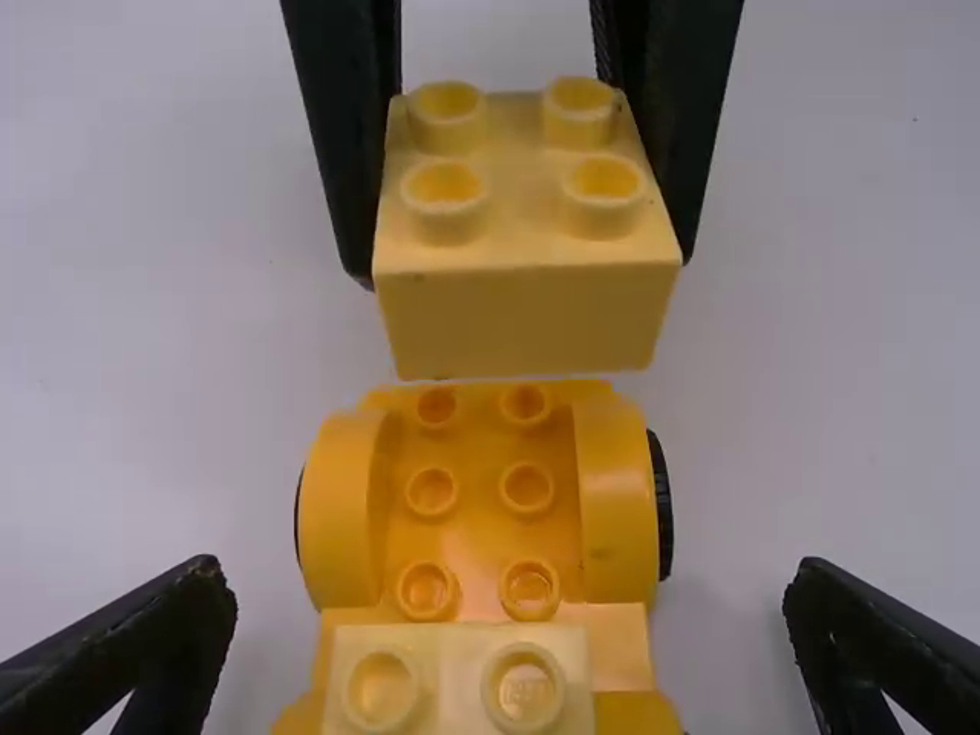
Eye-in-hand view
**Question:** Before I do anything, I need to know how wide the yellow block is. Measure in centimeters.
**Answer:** 3.2 cm

